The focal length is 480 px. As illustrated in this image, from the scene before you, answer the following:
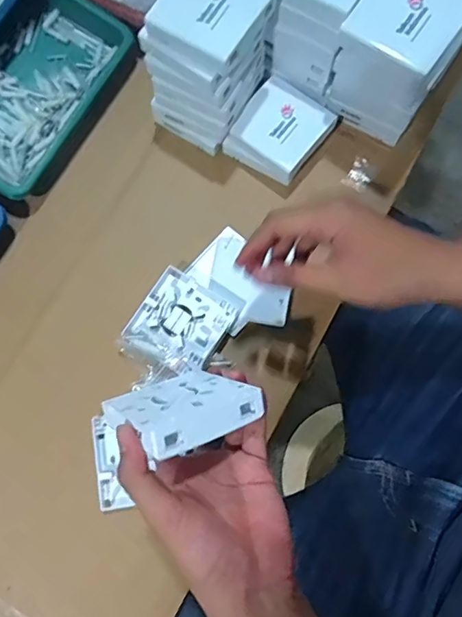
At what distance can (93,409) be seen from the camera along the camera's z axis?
23.15 inches

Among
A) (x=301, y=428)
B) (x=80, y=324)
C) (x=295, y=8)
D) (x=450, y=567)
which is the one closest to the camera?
(x=450, y=567)

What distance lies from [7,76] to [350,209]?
0.428 m

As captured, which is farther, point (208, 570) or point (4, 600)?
point (4, 600)

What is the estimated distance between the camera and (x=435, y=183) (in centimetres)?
129.4

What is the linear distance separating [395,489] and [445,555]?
0.062m

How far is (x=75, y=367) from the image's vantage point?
597mm

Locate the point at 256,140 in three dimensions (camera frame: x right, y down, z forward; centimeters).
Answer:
(2.7, -17.6, 50.1)

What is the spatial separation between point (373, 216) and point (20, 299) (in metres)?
0.442

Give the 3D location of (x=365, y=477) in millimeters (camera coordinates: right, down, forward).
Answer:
(119, 149, 438)

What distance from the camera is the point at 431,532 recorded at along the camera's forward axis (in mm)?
377

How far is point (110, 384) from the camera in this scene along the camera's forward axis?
1.974ft

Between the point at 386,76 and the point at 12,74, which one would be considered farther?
the point at 12,74

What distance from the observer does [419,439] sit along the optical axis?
0.444 metres

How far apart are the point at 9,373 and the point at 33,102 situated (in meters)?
0.316

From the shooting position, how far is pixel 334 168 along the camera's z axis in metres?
0.542

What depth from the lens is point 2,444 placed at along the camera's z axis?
0.534 metres

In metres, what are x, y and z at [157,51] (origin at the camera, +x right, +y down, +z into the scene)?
(-0.068, -0.237, 0.434)

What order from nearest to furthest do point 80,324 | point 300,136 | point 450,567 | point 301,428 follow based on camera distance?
point 450,567 < point 300,136 < point 80,324 < point 301,428

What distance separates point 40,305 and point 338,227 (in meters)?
0.409

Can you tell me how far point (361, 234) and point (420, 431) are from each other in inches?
8.04

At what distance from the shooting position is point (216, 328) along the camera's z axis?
0.478m

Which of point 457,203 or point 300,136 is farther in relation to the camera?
point 457,203
